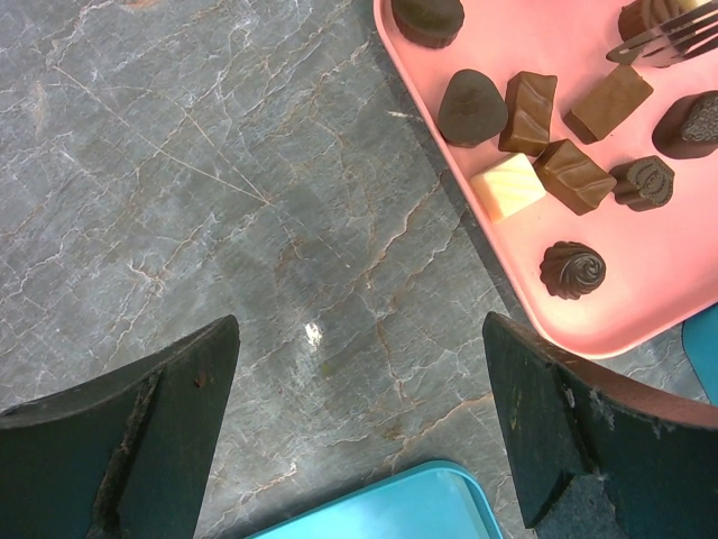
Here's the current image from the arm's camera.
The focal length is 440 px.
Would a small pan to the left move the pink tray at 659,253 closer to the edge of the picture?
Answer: Yes
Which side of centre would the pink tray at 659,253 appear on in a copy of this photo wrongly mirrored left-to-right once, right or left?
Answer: Left
